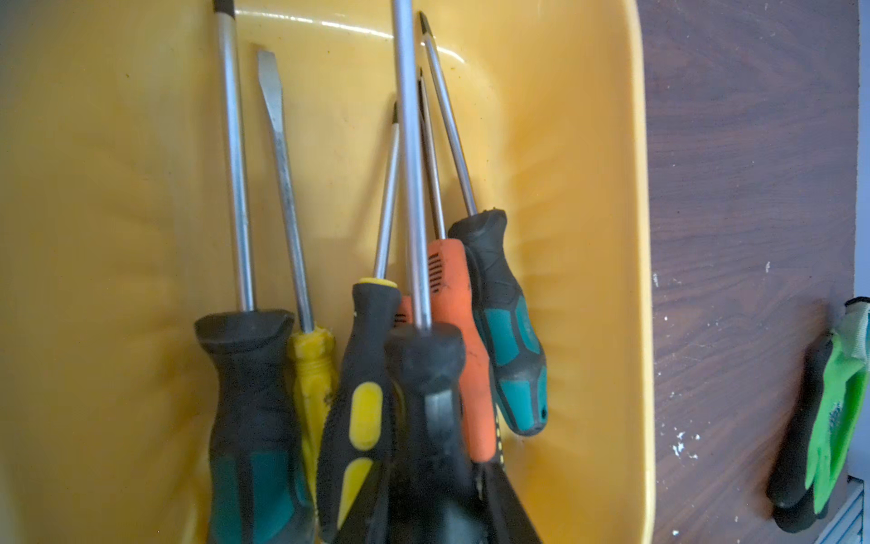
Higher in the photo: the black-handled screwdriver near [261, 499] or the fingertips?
The fingertips.

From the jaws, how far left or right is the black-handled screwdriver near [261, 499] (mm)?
Left by 54 mm.

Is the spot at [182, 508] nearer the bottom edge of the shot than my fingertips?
Yes.

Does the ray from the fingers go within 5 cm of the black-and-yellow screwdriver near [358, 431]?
Yes.

